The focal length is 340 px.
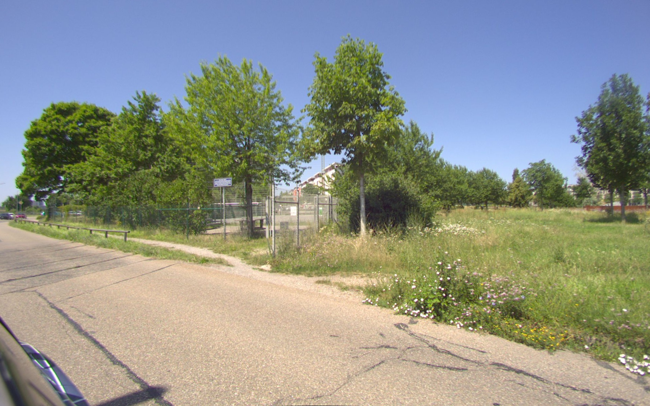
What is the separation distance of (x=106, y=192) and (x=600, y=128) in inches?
1495

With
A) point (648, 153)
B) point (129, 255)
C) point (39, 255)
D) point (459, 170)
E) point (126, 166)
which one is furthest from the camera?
point (459, 170)

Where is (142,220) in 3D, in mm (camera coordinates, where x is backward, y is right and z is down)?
(-23791, -12510, 1299)

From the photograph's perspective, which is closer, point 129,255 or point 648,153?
point 129,255

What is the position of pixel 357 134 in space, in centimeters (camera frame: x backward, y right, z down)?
(-1113, 124, -216)

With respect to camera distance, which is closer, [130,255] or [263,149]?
[130,255]

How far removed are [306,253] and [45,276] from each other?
20.0 ft

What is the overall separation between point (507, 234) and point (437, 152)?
18.5m

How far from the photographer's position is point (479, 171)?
246ft

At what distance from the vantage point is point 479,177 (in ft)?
237

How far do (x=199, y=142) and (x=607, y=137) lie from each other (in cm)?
2460

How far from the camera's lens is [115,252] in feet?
39.2

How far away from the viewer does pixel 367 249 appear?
8495 mm

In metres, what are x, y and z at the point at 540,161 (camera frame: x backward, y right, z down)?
(-47.04, 30.76, -5.44)

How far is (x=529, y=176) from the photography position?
47.3 meters

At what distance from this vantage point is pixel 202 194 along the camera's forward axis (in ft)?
62.6

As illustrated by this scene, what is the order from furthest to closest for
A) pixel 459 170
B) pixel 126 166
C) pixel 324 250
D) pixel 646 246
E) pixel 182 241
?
1. pixel 459 170
2. pixel 126 166
3. pixel 182 241
4. pixel 646 246
5. pixel 324 250

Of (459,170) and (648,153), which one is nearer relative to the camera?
(648,153)

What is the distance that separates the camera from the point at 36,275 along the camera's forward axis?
25.1 feet

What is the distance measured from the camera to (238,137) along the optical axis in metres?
20.0

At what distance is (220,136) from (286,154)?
3.40 metres

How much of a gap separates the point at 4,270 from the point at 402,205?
12241 millimetres

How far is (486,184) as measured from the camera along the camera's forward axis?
7196 cm
